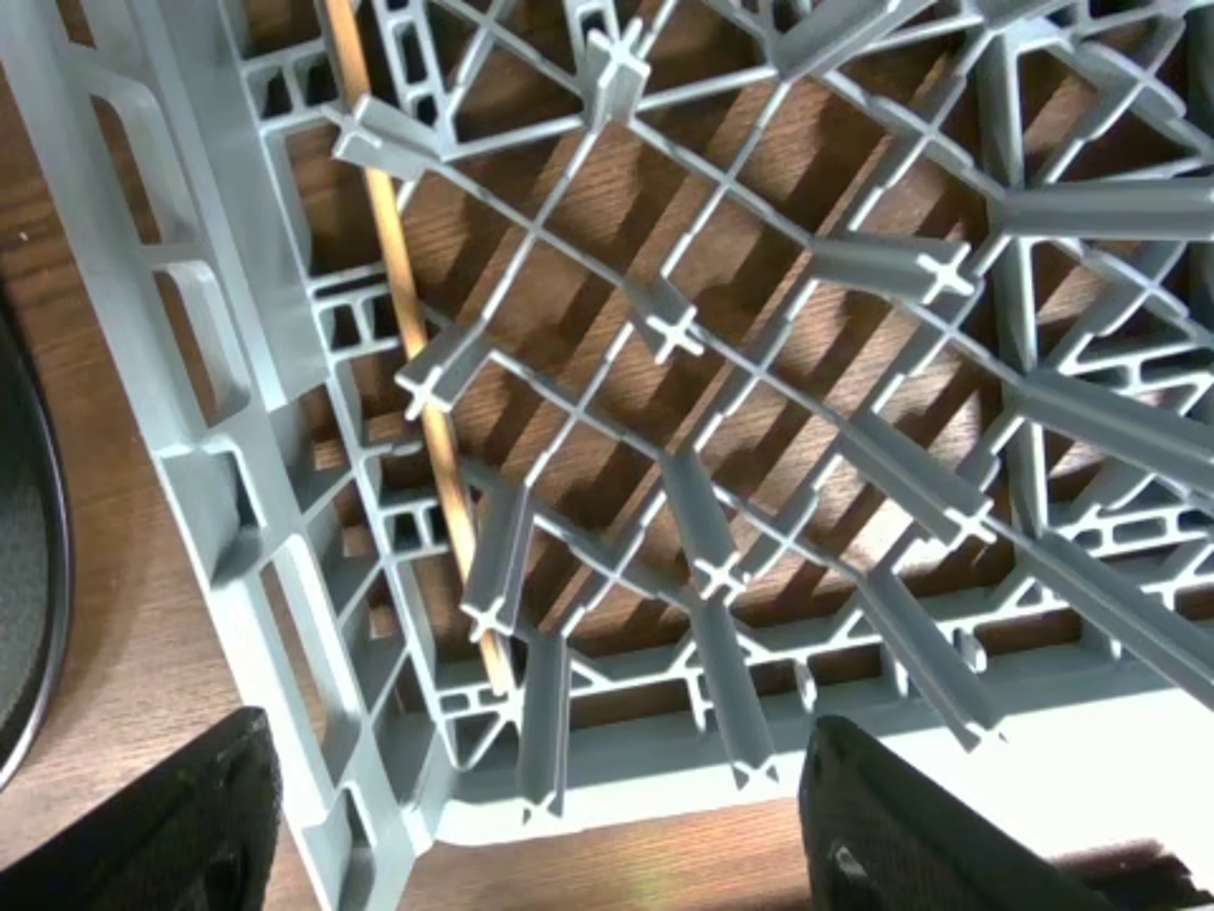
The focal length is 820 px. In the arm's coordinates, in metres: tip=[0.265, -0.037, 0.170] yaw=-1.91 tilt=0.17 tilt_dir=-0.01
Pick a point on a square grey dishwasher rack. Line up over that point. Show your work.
Square grey dishwasher rack: pixel (878, 365)
Going straight down, the gripper lands at: (558, 435)
Gap right in the picture ≈ 0.099 m
Gap up in the picture ≈ 0.019 m
Picture right, in the arm's axes = (cos(yaw), sin(yaw)) = (cos(-1.91), sin(-1.91)) = (-0.333, -0.943)
Picture up, in the arm's axes = (-sin(yaw), cos(yaw)) = (0.943, -0.333)
Move = gap right × picture right + gap up × picture up = 0.099 × (-0.333, -0.943) + 0.019 × (0.943, -0.333) = (-0.015, -0.100) m
Target = tip + move = (0.265, -0.037) + (-0.015, -0.100) = (0.250, -0.137) m
Distance to move = √((-0.015)² + (-0.100)²) = 0.101 m
Lined up already (within 0.02 m)? 0.101 ≥ 0.02, so no
